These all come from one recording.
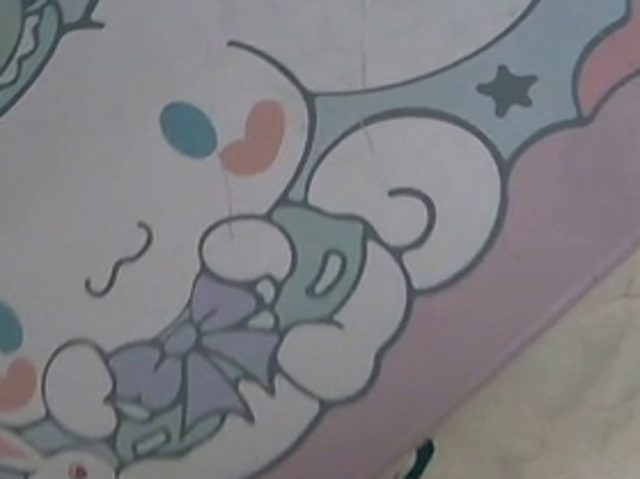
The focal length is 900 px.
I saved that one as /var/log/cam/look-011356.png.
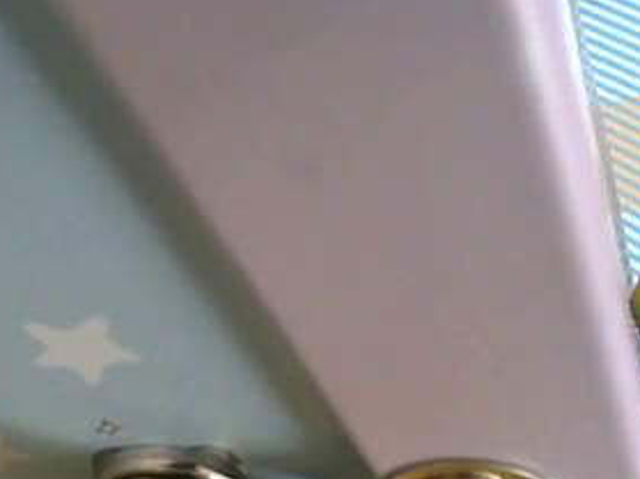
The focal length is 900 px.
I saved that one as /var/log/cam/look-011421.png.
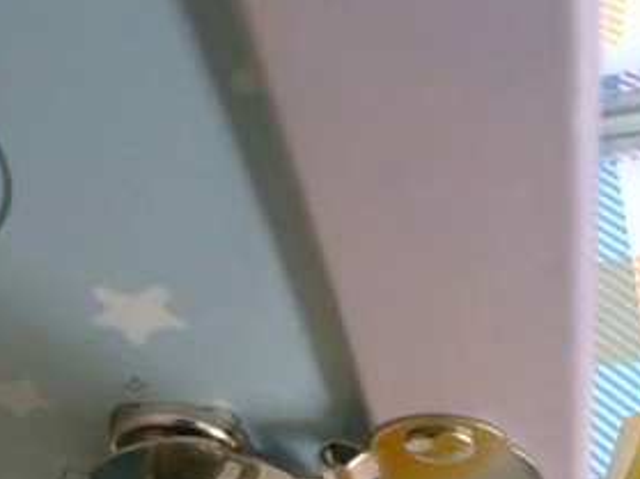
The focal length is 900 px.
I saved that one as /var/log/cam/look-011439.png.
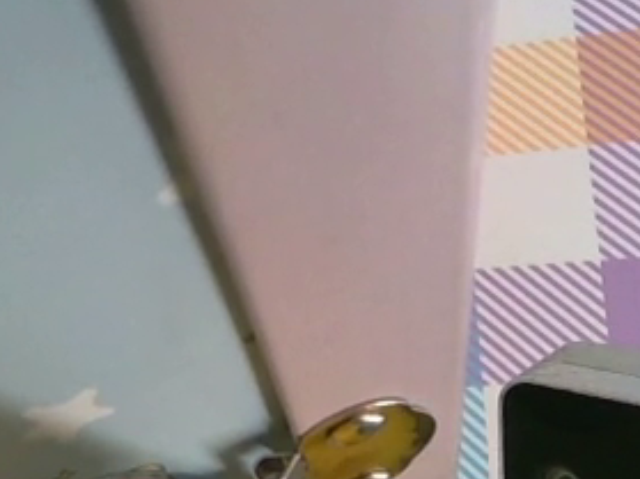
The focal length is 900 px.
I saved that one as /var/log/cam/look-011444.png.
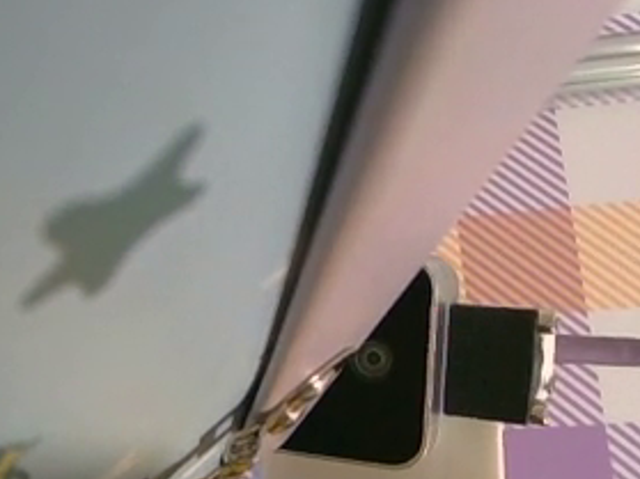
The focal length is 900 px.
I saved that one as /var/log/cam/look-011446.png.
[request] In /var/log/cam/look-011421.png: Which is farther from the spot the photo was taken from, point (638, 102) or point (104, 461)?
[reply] My answer is point (638, 102).
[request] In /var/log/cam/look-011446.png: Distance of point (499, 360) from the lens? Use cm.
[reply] Its depth is about 18.4 cm.
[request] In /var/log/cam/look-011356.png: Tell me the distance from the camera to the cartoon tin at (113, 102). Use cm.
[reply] It's 11.3 cm away.
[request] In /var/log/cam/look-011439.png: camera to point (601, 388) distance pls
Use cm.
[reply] 73.1 cm, roughly.
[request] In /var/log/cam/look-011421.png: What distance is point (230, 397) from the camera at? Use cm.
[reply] The camera is 5.5 cm from point (230, 397).
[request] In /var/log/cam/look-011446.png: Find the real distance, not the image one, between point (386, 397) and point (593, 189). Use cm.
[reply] That's roughly 64.4 cm.
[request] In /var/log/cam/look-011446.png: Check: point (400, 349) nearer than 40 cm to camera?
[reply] yes
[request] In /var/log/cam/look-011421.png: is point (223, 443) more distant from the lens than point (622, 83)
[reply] no
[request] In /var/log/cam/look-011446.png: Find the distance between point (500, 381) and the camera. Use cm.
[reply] Maybe 18.3 cm.
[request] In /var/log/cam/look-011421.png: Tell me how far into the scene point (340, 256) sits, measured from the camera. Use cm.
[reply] That's 4.6 cm.
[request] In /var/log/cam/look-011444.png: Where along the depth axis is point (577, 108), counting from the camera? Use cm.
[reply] Around 73.9 cm.
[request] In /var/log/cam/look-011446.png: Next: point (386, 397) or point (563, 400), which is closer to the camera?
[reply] The nearer one is point (386, 397).
